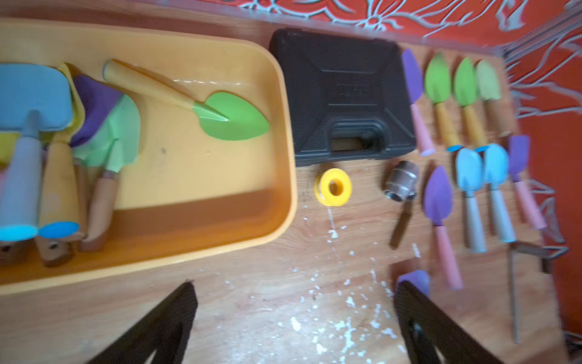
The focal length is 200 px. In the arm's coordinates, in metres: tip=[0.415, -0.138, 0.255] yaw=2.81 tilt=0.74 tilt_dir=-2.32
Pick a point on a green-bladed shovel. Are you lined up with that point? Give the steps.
Green-bladed shovel: at (233, 117)
Spot straight below the gripper: (249, 249)
Error right in the image ≈ -0.023 m
Error up in the image ≈ 0.176 m
Image right, in the arm's axes = (cos(yaw), sin(yaw)) = (cos(2.81), sin(2.81)) = (-0.946, 0.326)
Image up, in the arm's axes = (-sin(yaw), cos(yaw)) = (-0.326, -0.946)
Move = error right * image right + error up * image up = -0.023 * (-0.946, 0.326) + 0.176 * (-0.326, -0.946) = (-0.036, -0.174) m
Target = tip + move = (0.415, -0.138) + (-0.036, -0.174) = (0.379, -0.312) m
Distance to move = sqrt((-0.036)^2 + (-0.174)^2) = 0.178 m
Lined up (within 0.02 m)? 0.178 >= 0.02, so no
